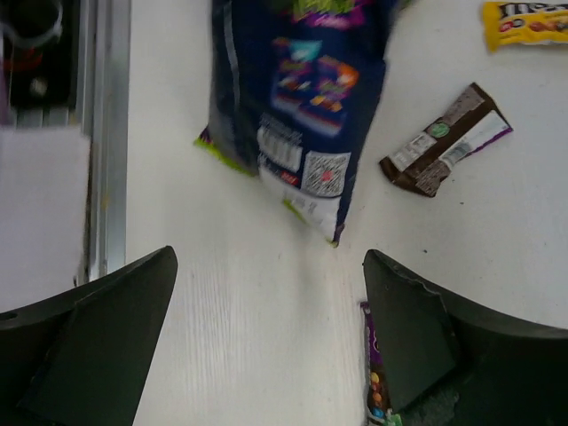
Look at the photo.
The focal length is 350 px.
Measured sideways from the fingers, the position of the large dark blue bag at 298,64 is 14 millimetres to the right.
Depth-wise, along the approach, the large dark blue bag at 298,64 lies in front of the fingers by 107 millimetres.
